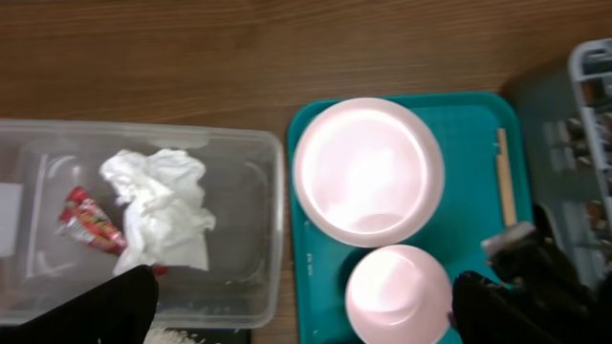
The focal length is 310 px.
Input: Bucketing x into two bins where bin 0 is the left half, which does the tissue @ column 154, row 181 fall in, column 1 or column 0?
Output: Column 0.
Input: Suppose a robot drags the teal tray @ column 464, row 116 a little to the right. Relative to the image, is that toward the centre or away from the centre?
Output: Away from the centre.
